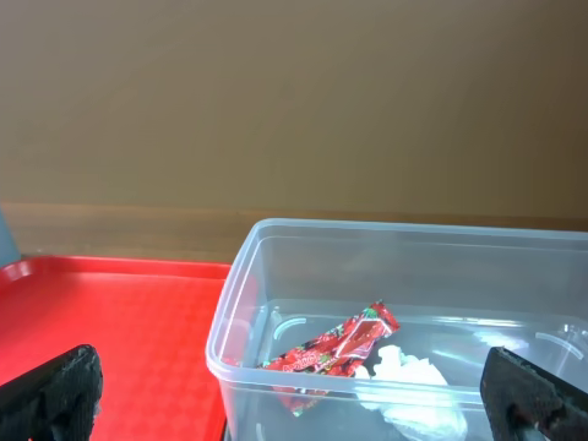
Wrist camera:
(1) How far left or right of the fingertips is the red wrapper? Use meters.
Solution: right by 0.034 metres
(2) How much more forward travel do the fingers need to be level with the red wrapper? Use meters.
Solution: approx. 0.176 metres
